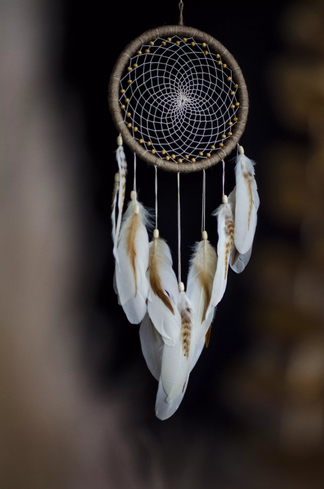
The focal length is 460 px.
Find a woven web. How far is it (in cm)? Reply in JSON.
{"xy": [179, 98], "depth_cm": 52.9}
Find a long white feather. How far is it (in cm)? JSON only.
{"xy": [132, 264], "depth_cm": 51.3}
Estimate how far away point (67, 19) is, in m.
0.519
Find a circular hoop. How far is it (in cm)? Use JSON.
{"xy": [120, 118], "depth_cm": 50.6}
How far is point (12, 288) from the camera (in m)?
0.519
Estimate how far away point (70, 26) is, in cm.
52.0
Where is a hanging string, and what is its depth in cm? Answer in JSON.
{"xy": [178, 231], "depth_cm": 55.8}
